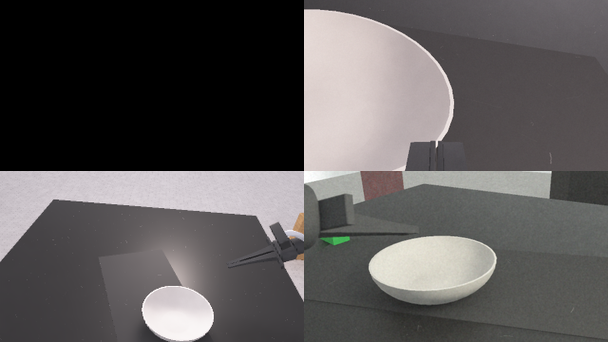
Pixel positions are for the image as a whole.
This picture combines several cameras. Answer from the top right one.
[INFO] lateral gap from the fingertips to the bowl seen at column 315, row 100: left by 10.6 centimetres
[INFO] remaining fingertip advance to the bowl seen at column 315, row 100: 19.5 centimetres
